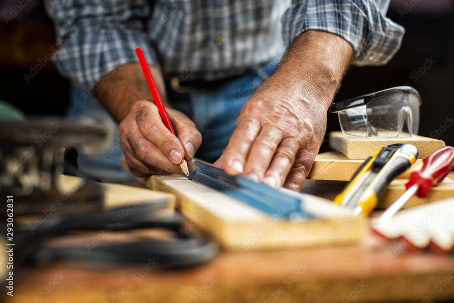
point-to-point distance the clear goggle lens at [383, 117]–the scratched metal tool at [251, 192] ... 27.1 centimeters
